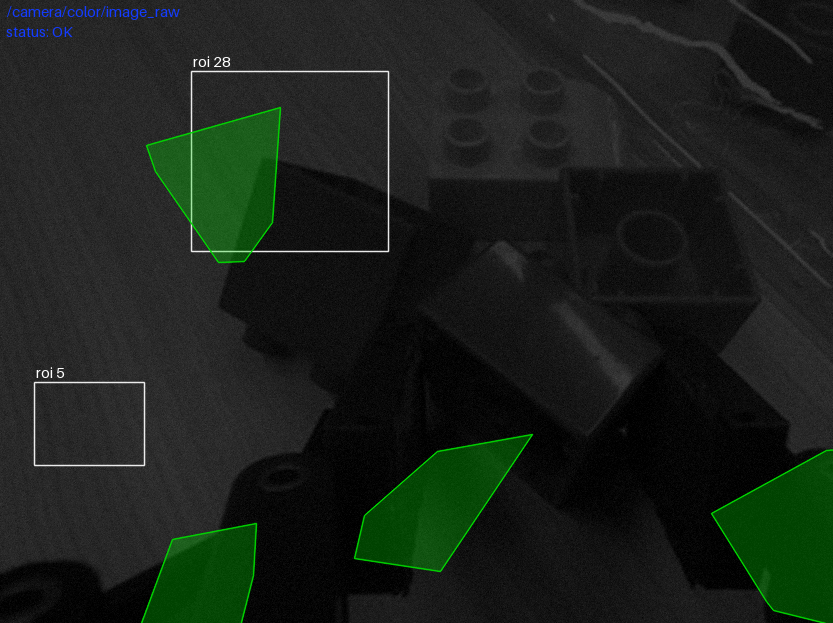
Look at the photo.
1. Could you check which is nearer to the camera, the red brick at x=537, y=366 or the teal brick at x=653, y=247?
The red brick
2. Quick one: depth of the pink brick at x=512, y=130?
12.3cm
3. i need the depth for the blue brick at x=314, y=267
9.9cm
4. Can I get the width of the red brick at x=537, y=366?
2.8cm
